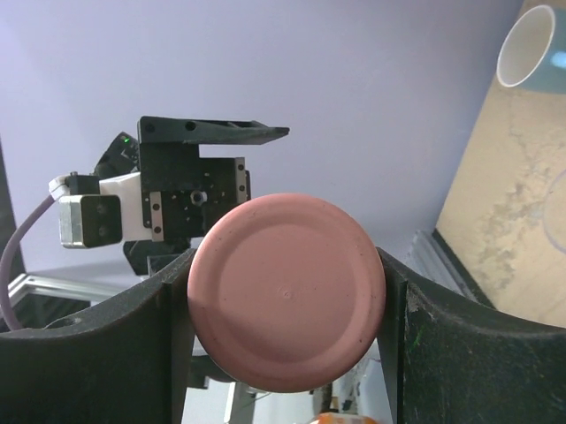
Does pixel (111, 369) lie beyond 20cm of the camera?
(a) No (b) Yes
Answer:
a
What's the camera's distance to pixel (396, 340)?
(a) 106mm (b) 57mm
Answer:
a
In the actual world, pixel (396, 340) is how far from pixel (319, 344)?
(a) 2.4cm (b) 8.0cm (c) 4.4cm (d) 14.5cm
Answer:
a
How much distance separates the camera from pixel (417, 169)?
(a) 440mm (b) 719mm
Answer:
b
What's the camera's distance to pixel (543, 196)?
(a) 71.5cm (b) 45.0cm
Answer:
b
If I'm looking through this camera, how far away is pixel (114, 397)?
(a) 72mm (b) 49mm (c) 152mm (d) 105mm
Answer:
a
